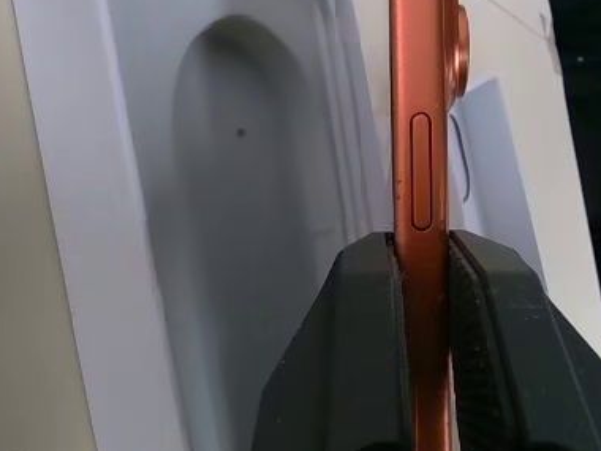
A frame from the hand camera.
Prompt: Estimate the distance from the camera to the spot at pixel column 317, row 165. Answer in a sentence.
Response: As far as I can tell, the spot at pixel column 317, row 165 is 0.171 meters from the camera.

Prompt: Estimate the camera's range to the spot at pixel column 347, row 166. Answer in a sentence.
Response: The spot at pixel column 347, row 166 is at a depth of 0.176 meters.

Prompt: Looking at this photo, what's the depth of the spot at pixel column 102, row 168? Answer in a sentence.
Response: The range from the camera to the spot at pixel column 102, row 168 is 0.104 meters.

Prompt: Could you estimate how far the spot at pixel column 78, row 8 is from the camera? Answer in a sentence.
Response: From the viewpoint of this photo, the spot at pixel column 78, row 8 is 0.104 meters away.

Prompt: Determine whether the spot at pixel column 51, row 105 or the spot at pixel column 294, row 412 is closer to the camera. Answer in a sentence.
Response: Out of the spot at pixel column 51, row 105 and the spot at pixel column 294, row 412, closest to the camera is the spot at pixel column 294, row 412.

Prompt: Please give distance of the spot at pixel column 294, row 412 from the spot at pixel column 102, row 168. Answer in a sentence.
Response: The vector from the spot at pixel column 294, row 412 to the spot at pixel column 102, row 168 has a length of 0.058 meters.

Prompt: Depth estimate for the spot at pixel column 470, row 304, please. Answer in a sentence.
Response: Measured from the camera, the spot at pixel column 470, row 304 is 0.076 meters away.

